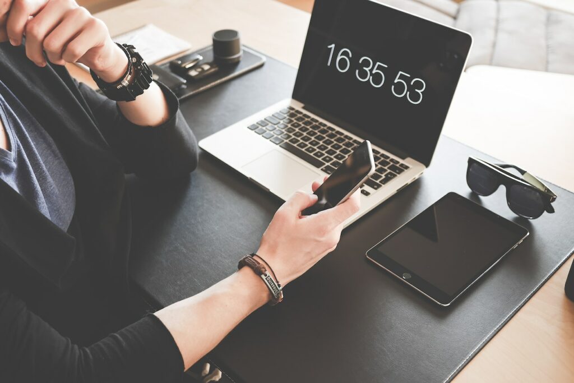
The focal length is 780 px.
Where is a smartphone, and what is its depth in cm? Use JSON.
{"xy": [344, 180], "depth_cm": 102.8}
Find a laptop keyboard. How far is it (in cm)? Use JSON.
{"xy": [322, 144], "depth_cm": 123.5}
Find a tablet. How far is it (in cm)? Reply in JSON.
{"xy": [447, 247], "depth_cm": 106.4}
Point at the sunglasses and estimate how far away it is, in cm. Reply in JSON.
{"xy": [516, 187], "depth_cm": 109.7}
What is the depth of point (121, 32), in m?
1.635
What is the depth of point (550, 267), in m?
1.054
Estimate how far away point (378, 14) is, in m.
1.192
